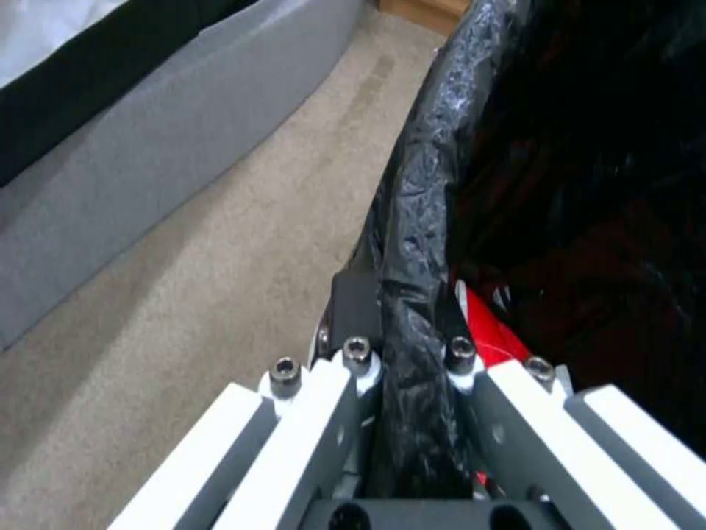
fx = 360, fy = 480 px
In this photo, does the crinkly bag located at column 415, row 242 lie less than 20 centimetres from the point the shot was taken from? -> yes
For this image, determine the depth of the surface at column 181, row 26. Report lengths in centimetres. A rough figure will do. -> about 50 centimetres
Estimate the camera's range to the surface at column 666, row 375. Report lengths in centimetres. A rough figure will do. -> about 20 centimetres
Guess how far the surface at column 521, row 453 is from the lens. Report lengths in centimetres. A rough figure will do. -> about 7 centimetres
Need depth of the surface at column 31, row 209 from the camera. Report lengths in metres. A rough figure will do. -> about 0.41 metres
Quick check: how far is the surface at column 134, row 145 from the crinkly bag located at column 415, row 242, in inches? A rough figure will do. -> about 20 inches
